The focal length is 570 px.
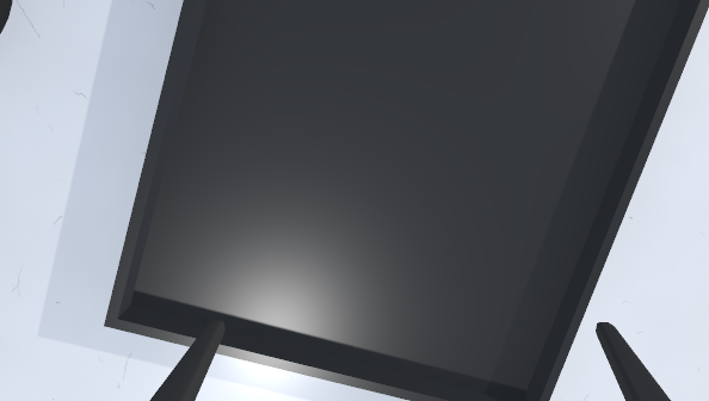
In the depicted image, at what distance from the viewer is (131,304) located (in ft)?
1.059

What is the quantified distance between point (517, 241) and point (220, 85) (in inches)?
7.24

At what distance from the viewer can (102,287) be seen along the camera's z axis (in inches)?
12.74

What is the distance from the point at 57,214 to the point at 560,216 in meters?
0.275

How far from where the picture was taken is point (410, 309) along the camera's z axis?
328mm

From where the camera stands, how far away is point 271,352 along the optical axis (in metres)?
0.316

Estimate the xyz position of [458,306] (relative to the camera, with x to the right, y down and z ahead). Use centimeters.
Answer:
(6.1, 6.2, 32.8)

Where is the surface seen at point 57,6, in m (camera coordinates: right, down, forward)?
(-0.146, -0.096, 0.293)

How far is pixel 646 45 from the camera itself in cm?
29.9

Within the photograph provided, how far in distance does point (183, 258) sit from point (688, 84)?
0.297 m

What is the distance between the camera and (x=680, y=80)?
30.6cm

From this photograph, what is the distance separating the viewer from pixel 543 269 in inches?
12.77

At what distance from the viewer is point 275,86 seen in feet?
0.984
